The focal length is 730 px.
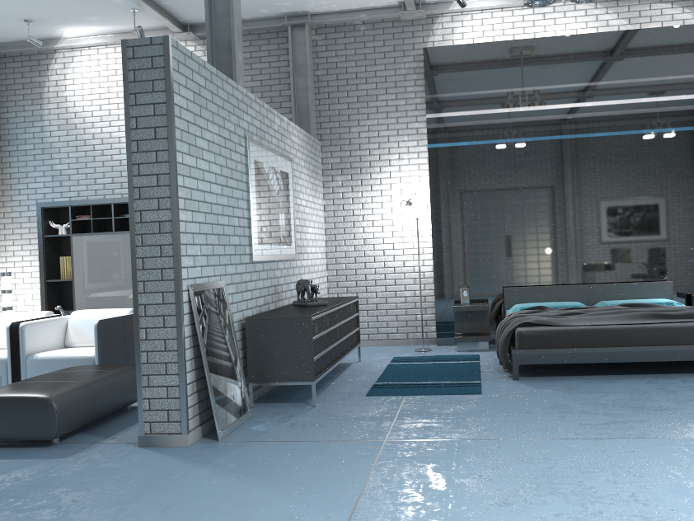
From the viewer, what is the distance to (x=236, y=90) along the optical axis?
573 cm

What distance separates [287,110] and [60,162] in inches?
120

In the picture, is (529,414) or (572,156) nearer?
(529,414)

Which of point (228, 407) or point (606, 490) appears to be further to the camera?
point (228, 407)

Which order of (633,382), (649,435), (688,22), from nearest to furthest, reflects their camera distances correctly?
(649,435) → (633,382) → (688,22)

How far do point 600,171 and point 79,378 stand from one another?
5925 millimetres

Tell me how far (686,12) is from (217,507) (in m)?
7.62

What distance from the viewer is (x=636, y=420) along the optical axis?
4524 mm

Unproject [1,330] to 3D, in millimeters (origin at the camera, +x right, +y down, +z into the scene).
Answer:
(-3330, 670, 7135)

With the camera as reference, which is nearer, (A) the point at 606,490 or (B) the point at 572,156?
(A) the point at 606,490

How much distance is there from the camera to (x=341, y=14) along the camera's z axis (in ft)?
28.2

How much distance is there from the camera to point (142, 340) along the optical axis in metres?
4.51

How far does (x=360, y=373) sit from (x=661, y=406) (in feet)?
9.17

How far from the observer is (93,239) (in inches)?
345

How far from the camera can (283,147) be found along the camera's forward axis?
7.11 m

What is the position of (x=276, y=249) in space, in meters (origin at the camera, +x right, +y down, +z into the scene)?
(-0.64, -0.10, 6.61)

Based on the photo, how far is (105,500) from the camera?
3522 millimetres

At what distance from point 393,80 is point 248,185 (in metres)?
3.51

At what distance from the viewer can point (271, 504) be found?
3.35 metres

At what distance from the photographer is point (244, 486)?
3.62m

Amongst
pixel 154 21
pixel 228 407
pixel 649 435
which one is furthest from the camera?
pixel 154 21

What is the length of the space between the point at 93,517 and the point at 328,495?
1051mm

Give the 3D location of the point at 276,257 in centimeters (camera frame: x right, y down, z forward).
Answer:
(-63, -3, 659)
